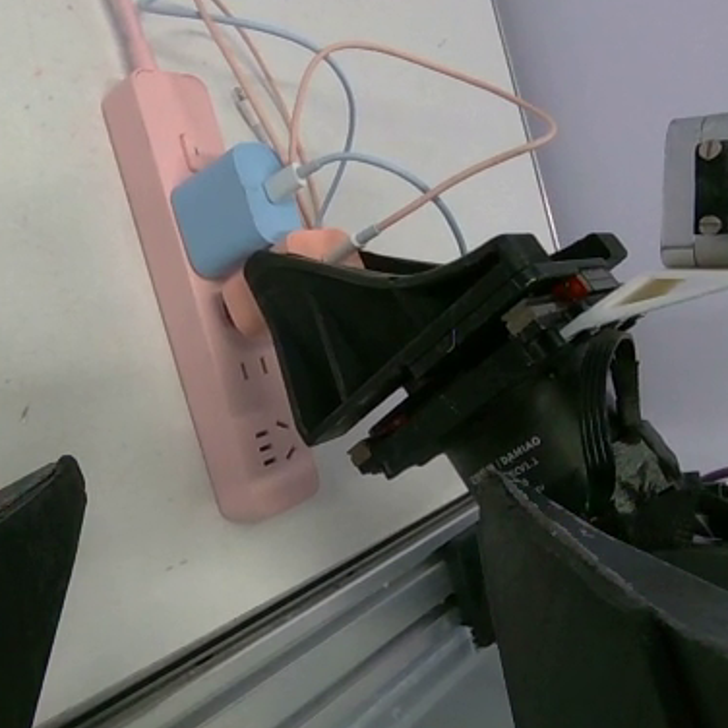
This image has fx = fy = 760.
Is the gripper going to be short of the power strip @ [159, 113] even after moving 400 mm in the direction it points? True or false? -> false
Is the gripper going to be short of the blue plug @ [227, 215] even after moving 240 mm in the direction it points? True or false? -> false
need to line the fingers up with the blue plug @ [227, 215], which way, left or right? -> Should be left.
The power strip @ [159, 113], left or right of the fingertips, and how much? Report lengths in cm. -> 6.1 cm to the left, more or less.
